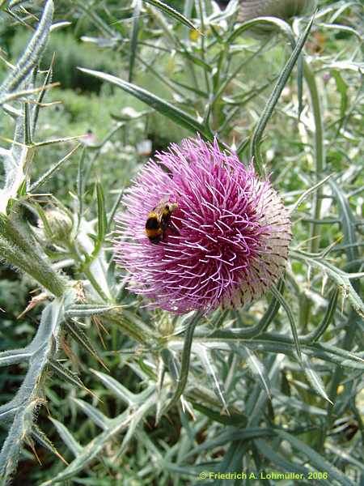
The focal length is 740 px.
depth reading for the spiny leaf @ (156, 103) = 28 cm
